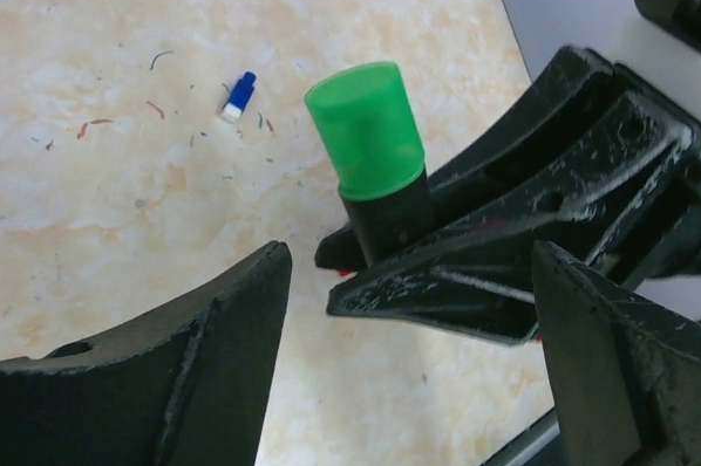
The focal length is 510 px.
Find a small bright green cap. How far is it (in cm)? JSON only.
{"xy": [359, 101], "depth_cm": 12.7}
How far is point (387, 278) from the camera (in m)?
0.166
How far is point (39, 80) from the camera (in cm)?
29.6
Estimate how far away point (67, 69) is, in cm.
30.6
